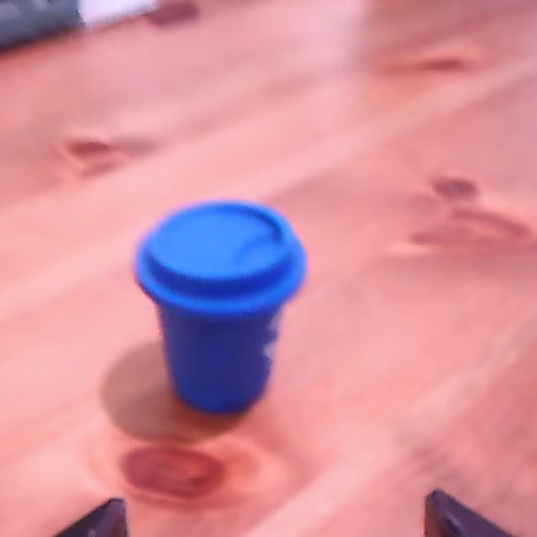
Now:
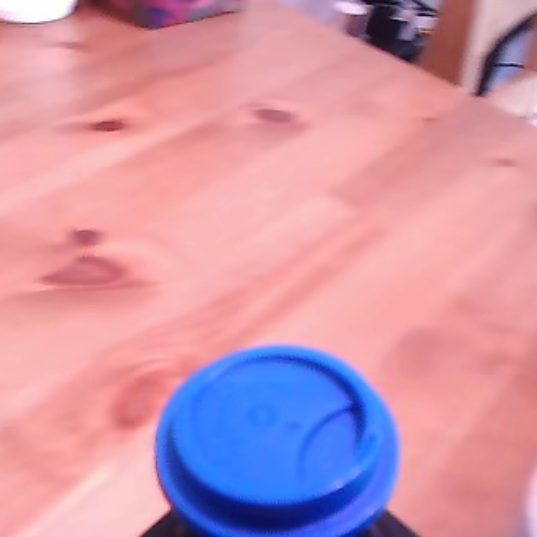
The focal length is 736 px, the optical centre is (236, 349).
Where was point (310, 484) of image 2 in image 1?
moved
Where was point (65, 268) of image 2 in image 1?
[440, 226]
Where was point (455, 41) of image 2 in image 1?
out of view
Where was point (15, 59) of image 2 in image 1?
[311, 4]
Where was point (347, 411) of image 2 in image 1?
moved
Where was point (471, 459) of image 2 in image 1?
out of view
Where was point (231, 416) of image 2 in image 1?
moved
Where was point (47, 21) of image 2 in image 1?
out of view
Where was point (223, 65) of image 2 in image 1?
out of view
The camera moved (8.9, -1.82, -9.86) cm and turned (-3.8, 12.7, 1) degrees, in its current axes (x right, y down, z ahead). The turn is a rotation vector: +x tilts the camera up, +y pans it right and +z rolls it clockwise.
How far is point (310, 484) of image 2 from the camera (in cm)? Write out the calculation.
Match in image 1: it moved, so can't triangulate
Estimated depth ≈ 9.5 cm
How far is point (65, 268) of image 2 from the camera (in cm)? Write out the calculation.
Match in image 1: (440, 226)
Lens distortion: small
Corrected for the turn = (440, 226) rotated by (3.8, -12.7, -1) degrees = (271, 178)
Shift in x = 271 − 65 = 206 px
Pixels from centre = 271 − 236 = 35 px
Depth = (focal length × move right − pixels from centre × move ahead) ÷ shift = (736 × 8.9 − 35 × (-9.86)) ÷ 206 = (6550.4 − (-345.1)) ÷ 206 = 6895.5 ÷ 206 = 33.5 cm
